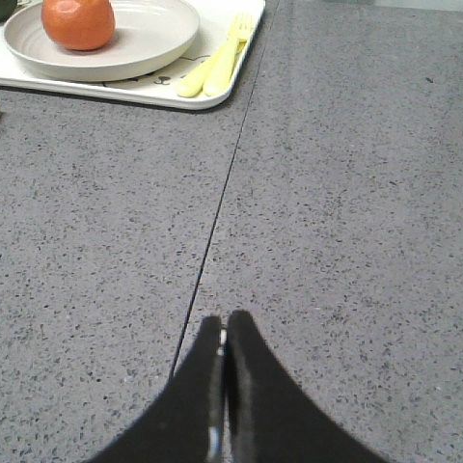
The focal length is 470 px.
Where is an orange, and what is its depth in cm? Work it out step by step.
Position in the image: (79, 24)
Opposite edges: (43, 25), (114, 25)
Size in the image = 114 - 43 = 71 px
True size ≈ 6.8 cm
Distance from the camera = focal length · true size / size in the image = 470 · 6.8 / 71 = 45.0 cm
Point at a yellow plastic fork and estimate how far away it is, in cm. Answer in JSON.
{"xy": [240, 31], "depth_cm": 52.6}
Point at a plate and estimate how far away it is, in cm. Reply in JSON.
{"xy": [154, 29], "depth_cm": 55.4}
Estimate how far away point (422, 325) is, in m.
0.27
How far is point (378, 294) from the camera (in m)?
0.29
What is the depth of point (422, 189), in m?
0.35
